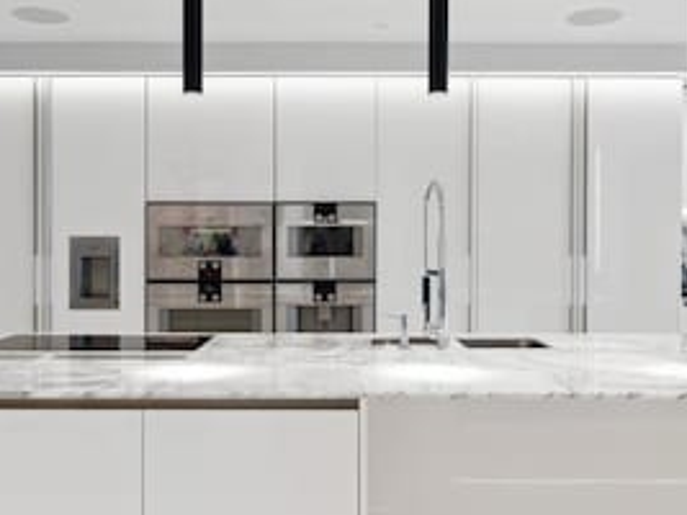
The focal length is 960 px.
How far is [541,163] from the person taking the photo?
5426 mm

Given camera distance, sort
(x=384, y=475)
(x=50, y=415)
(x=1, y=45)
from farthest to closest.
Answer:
(x=1, y=45), (x=384, y=475), (x=50, y=415)

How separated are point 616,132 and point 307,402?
355 centimetres

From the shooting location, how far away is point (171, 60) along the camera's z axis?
5234 mm

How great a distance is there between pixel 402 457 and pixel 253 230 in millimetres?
2498

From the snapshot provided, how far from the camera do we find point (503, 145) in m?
5.41

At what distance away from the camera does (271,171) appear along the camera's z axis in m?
5.38

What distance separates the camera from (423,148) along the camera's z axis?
539 centimetres

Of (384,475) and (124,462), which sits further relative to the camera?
(384,475)

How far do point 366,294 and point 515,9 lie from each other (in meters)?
1.78

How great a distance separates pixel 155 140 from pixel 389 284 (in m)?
1.54

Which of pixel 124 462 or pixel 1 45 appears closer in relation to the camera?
pixel 124 462

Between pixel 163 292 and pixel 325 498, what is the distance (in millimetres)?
3121

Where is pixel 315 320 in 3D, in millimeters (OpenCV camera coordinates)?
(-162, 353, 5416)

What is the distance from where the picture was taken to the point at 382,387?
2.45m

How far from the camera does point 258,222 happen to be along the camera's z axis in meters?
5.37

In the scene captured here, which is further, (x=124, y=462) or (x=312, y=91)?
(x=312, y=91)

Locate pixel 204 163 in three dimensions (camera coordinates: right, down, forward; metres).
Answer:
(-0.78, -0.53, 5.38)

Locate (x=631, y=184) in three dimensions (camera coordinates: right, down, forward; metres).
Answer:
(1.62, -0.41, 5.43)

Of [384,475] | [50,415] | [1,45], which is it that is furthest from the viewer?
[1,45]

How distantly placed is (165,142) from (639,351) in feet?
10.1

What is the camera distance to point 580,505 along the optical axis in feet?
10.3

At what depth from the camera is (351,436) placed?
2.46 meters
